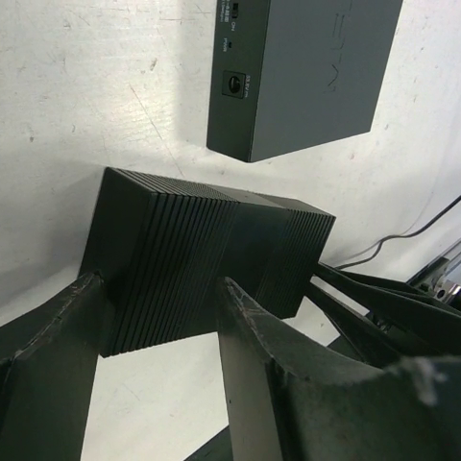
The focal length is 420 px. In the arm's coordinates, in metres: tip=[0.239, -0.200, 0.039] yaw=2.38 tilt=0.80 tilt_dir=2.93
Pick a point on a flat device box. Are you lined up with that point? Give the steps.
Flat device box: pixel (306, 66)
Where the gripper would land if lowered straight down: (149, 275)
Error right in the image ≈ 0.084 m
Error up in the image ≈ 0.066 m
Image right, in the arm's axes = (cos(yaw), sin(yaw)) = (cos(2.38), sin(2.38)) = (-0.724, 0.690)
Image up, in the arm's axes = (-sin(yaw), cos(yaw)) = (-0.690, -0.724)
Move = error right × image right + error up × image up = 0.084 × (-0.724, 0.690) + 0.066 × (-0.690, -0.724) = (-0.106, 0.010) m
New position = tip + move = (0.239, -0.200) + (-0.106, 0.010) = (0.133, -0.190) m
Distance to move = √((-0.106)² + 0.010²) = 0.106 m
Lined up (within 0.02 m)? 0.106 ≥ 0.02, so no
